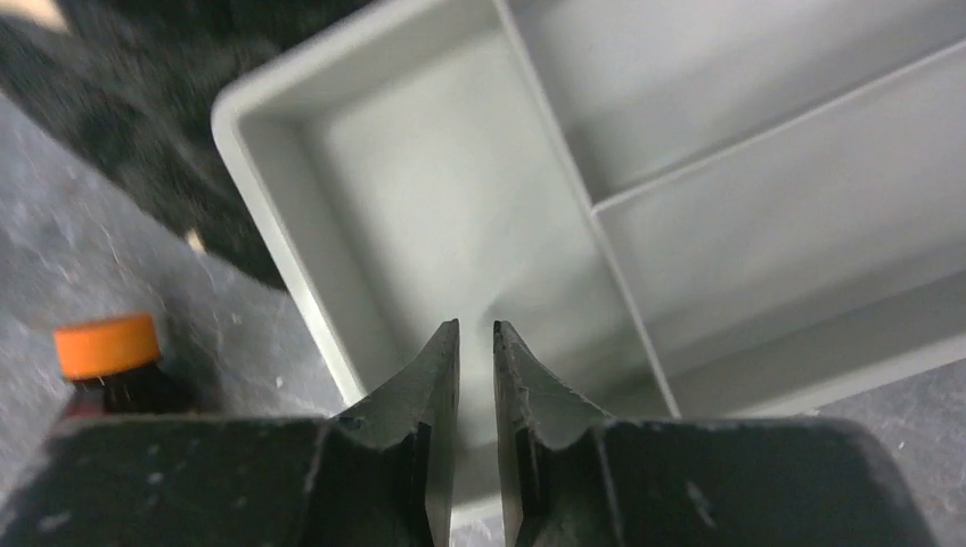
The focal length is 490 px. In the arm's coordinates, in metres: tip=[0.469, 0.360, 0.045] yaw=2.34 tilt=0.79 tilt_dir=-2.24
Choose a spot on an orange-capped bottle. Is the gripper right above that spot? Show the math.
Orange-capped bottle: pixel (108, 352)
Where the gripper would land: (485, 314)
Offset right in the image ≈ -0.124 m
Offset up in the image ≈ -0.010 m
Image right, in the arm's axes = (cos(yaw), sin(yaw)) = (cos(2.34), sin(2.34)) = (-0.696, 0.718)
Image up, in the arm's axes = (-sin(yaw), cos(yaw)) = (-0.718, -0.696)
Move = offset right × image right + offset up × image up = -0.124 × (-0.696, 0.718) + (-0.010) × (-0.718, -0.696) = (0.093, -0.082) m
New position = tip + move = (0.469, 0.360) + (0.093, -0.082) = (0.562, 0.278) m
Length of the move = √(0.093² + (-0.082)²) = 0.124 m
Lined up (within 0.02 m)? 0.124 ≥ 0.02, so no
